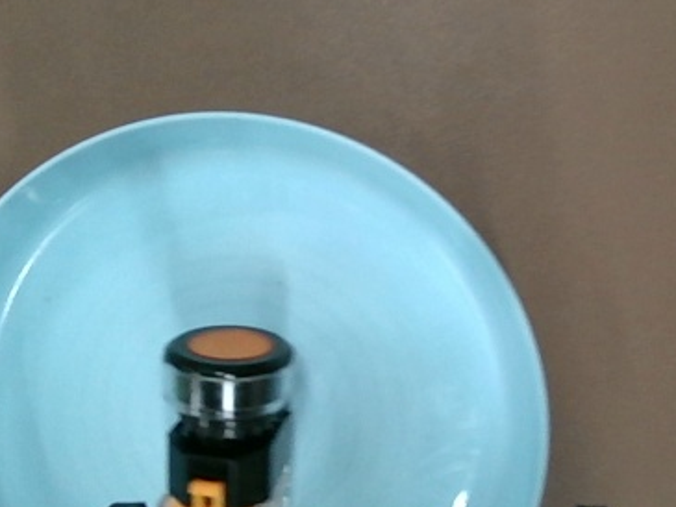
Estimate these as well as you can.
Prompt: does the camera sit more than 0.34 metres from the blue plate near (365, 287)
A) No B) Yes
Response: A

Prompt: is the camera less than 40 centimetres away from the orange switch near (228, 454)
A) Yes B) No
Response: A

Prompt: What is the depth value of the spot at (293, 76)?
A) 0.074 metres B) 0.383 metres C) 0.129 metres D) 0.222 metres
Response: D

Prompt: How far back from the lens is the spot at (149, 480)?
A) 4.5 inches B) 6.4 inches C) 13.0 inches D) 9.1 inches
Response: D

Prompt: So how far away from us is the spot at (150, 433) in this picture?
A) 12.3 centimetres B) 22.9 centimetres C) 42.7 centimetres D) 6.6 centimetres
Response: B

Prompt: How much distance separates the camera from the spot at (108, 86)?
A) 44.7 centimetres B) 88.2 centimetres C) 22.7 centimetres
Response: C

